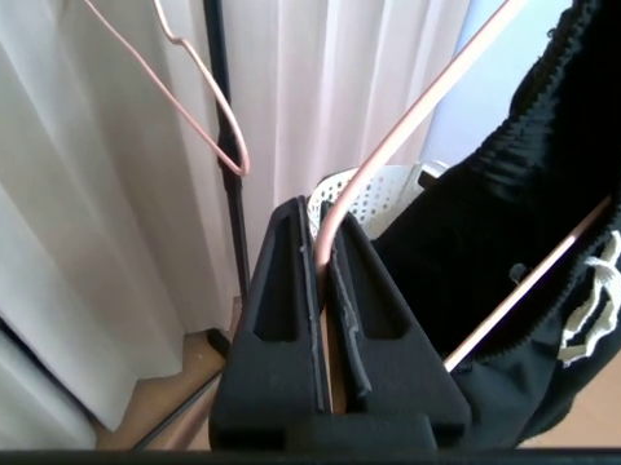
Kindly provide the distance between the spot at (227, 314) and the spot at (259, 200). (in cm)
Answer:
About 38.5 cm, straight-line.
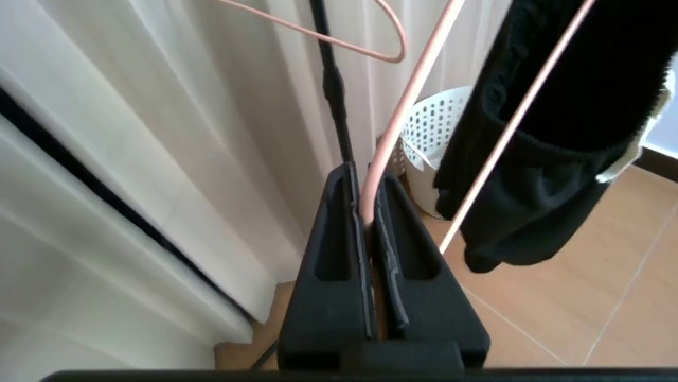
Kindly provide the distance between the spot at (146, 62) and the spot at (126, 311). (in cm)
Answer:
About 53.2 cm, straight-line.
